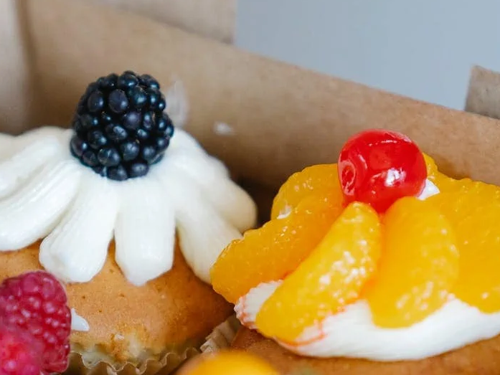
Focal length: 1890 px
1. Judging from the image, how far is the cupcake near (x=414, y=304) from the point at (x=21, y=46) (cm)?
About 13.3 cm.
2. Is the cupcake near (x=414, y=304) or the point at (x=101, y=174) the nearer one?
The cupcake near (x=414, y=304).
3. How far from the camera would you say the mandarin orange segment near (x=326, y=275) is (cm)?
About 35.1 cm.
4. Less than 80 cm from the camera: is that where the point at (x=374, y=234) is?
Yep.
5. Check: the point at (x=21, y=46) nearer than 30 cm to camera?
Nope.
